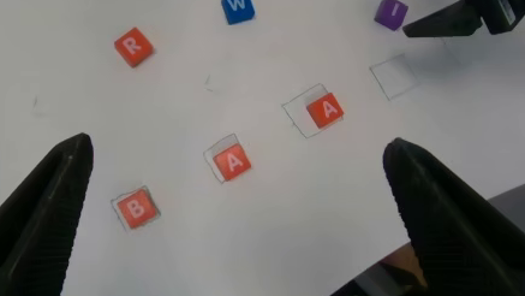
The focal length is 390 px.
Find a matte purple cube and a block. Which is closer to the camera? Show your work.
Matte purple cube: pixel (393, 10), depth ≈ 46.4 cm
Block: pixel (133, 46), depth ≈ 41.1 cm
Compare the depths: 41.1 < 46.4
Answer: block
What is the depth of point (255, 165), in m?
0.430
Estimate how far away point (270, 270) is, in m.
0.417
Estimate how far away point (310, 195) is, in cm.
43.5
